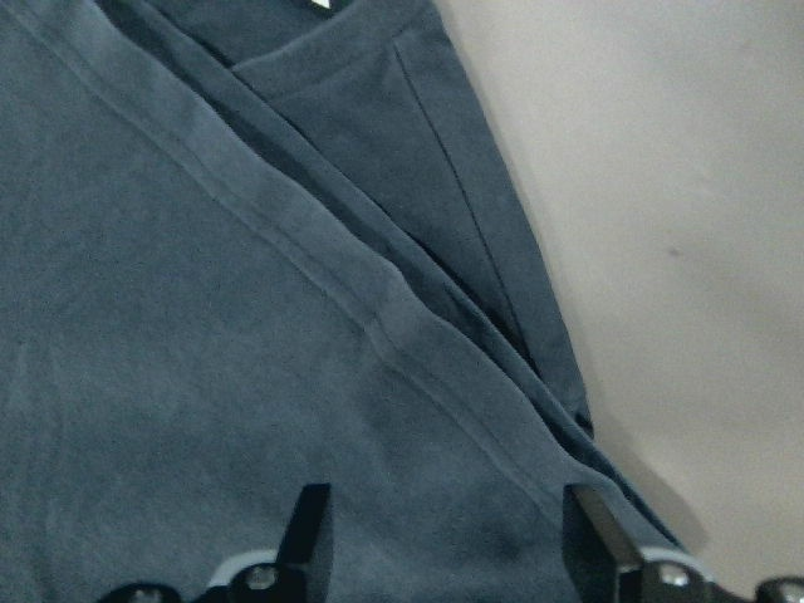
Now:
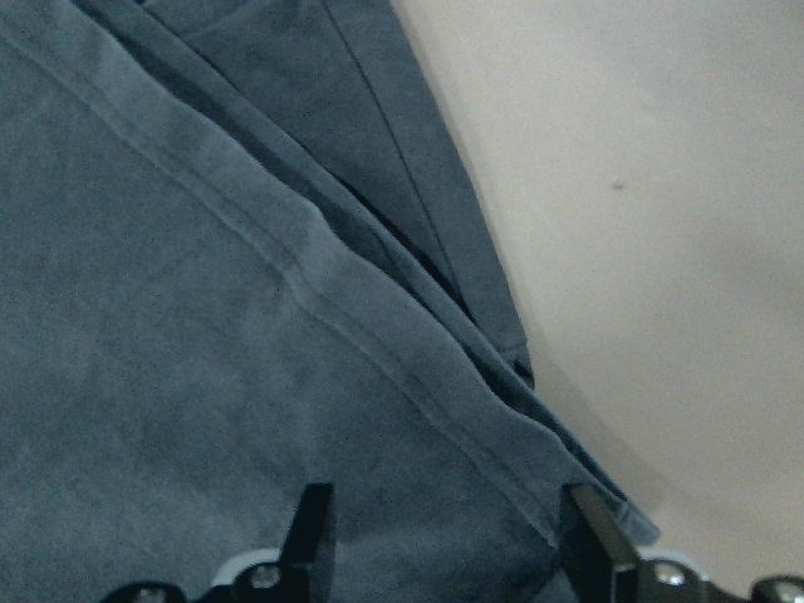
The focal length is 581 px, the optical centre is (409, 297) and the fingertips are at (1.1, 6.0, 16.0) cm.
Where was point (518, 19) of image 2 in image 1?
[582, 92]
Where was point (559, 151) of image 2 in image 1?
[620, 217]
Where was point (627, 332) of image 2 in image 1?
[683, 391]
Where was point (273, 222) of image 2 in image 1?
[355, 280]
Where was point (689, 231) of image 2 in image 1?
[740, 297]
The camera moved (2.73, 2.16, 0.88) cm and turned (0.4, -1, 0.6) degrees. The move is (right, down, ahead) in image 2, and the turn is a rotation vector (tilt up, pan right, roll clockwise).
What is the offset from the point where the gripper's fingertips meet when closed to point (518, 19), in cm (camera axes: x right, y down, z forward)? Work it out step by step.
Match in image 1: (582, 92)
Lens distortion: small
With the camera's turn undone = (582, 92) rotated by (-0.4, 1, -0.6) degrees = (591, 94)
Disparity in y = 94 − 19 = 75 px
Pixels from centre = 94 − 297 = -203 px
Depth = (focal length × move down − pixels from centre × move ahead) ÷ disparity = (581 × 2.16 − (-203) × 0.88) ÷ 75 = (1254.96 − (-178.64)) ÷ 75 = 1433.6 ÷ 75 = 19.1 cm
Right of the camera = (x − centre x) × depth ÷ focal length = (518 − 409) × 19.1 ÷ 581 = 3.6 cm
Down from the camera = (y − centre y) × depth ÷ focal length = (19 − 297) × 19.1 ÷ 581 = -9.1 cm
From the fingertips = (right, down, depth) − fingertips = (3.6, -9.1, 19.1) − (1.1, 6.0, 16.0) = (2.5, -15.1, 3.1) cm
Would closing now pinch that exact spot? no
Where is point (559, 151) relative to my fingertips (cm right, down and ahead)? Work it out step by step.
Match in image 1: (620, 217)
Lens distortion: small
With the camera's turn undone = (620, 217) rotated by (-0.4, 1, -0.6) degrees = (631, 218)
Disparity in x = 631 − 559 = 72 px
Pixels from centre = 631 − 409 = 222 px
Depth = (focal length × move right − pixels from centre × move ahead) ÷ disparity = (581 × 2.73 − 222 × 0.88) ÷ 72 = (1586.13 − 195.36) ÷ 72 = 1390.77 ÷ 72 = 19.3 cm
Right of the camera = (x − centre x) × depth ÷ focal length = (559 − 409) × 19.3 ÷ 581 = 5.0 cm
Down from the camera = (y − centre y) × depth ÷ focal length = (151 − 297) × 19.3 ÷ 581 = -4.8 cm
From the fingertips = (right, down, depth) − fingertips = (5.0, -4.8, 19.3) − (1.1, 6.0, 16.0) = (3.9, -10.8, 3.3) cm
Would closing now pinch that exact spot? no
